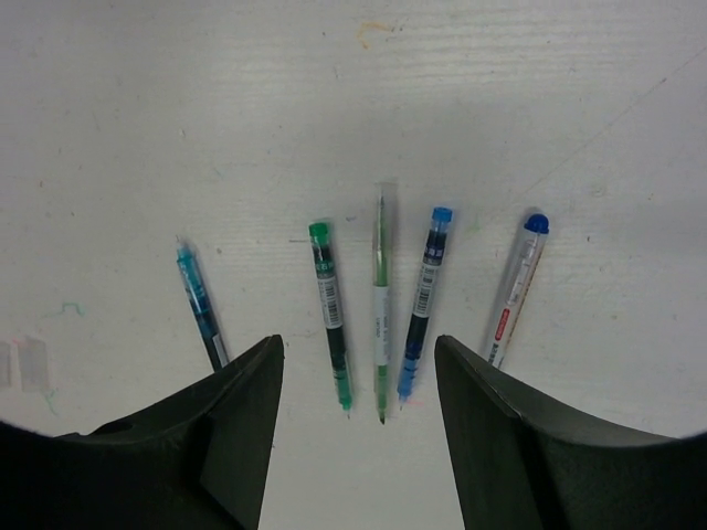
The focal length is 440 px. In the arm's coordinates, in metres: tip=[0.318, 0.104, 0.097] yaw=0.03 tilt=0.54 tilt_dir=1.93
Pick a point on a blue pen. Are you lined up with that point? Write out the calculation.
Blue pen: at (433, 256)
Spot straight below the gripper: (391, 249)
Offset right in the image ≈ 0.022 m
Offset up in the image ≈ -0.001 m
Image right, in the arm's axes = (cos(yaw), sin(yaw)) = (cos(0.03), sin(0.03)) = (1.000, 0.030)
Image up, in the arm's axes = (-sin(yaw), cos(yaw)) = (-0.030, 1.000)
Move = offset right * image right + offset up * image up = 0.022 * (1.000, 0.030) + (-0.001) * (-0.030, 1.000) = (0.022, 0.000) m
New position = tip + move = (0.318, 0.104) + (0.022, 0.000) = (0.340, 0.104) m
Length of the move = sqrt(0.022^2 + 0.000^2) = 0.022 m
Lined up (within 0.02 m)? 0.022 >= 0.02, so no
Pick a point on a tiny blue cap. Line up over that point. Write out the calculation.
Tiny blue cap: at (536, 223)
Spot straight below the gripper: (391, 249)
Offset right in the image ≈ 0.069 m
Offset up in the image ≈ 0.019 m
Image right, in the arm's axes = (cos(yaw), sin(yaw)) = (cos(0.03), sin(0.03)) = (1.000, 0.030)
Image up, in the arm's axes = (-sin(yaw), cos(yaw)) = (-0.030, 1.000)
Move = offset right * image right + offset up * image up = 0.069 * (1.000, 0.030) + 0.019 * (-0.030, 1.000) = (0.068, 0.021) m
New position = tip + move = (0.318, 0.104) + (0.068, 0.021) = (0.386, 0.125) m
Length of the move = sqrt(0.068^2 + 0.021^2) = 0.071 m
Lined up before moving (within 0.02 m)? 0.071 >= 0.02, so no
